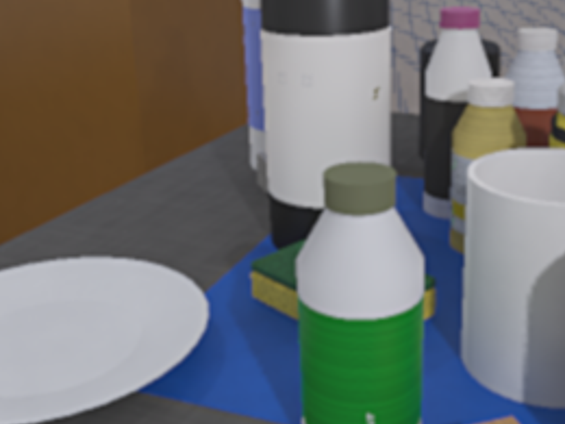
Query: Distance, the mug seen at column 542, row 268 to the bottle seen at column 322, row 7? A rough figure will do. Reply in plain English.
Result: The actual distance between the mug seen at column 542, row 268 and the bottle seen at column 322, row 7 is close to 0.22 metres.
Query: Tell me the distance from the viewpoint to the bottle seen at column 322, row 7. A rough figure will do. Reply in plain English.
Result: The estimated depth of the bottle seen at column 322, row 7 from the camera is 0.48 metres.
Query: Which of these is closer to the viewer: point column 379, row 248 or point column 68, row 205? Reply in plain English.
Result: Out of point column 379, row 248 and point column 68, row 205, closest to the camera is point column 379, row 248.
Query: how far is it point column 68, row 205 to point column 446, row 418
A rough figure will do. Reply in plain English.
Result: The 3D distance between point column 68, row 205 and point column 446, row 418 comes to 2.04 metres.
